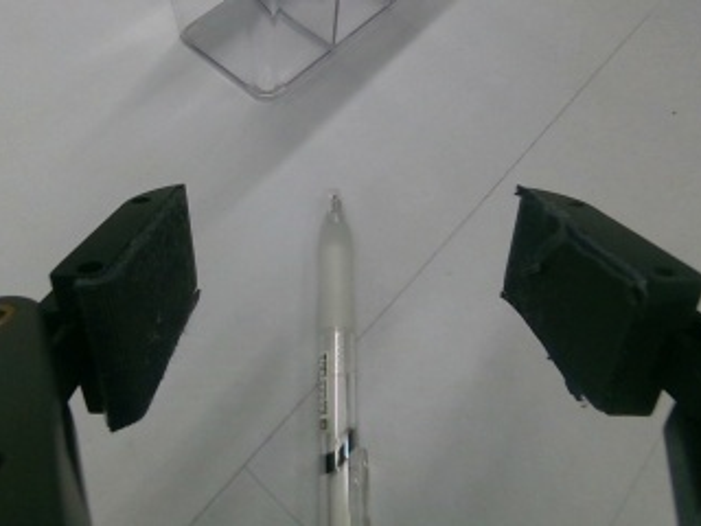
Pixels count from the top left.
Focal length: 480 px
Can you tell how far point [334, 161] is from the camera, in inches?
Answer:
Approximately 7.5 in.
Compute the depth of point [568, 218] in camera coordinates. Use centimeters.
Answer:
Approximately 9.5 cm.
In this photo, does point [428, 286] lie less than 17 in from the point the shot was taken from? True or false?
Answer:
True.
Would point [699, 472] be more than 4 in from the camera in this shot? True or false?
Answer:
False.
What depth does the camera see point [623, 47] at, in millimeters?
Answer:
Approximately 232 mm.
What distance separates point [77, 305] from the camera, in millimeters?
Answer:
Approximately 72 mm.
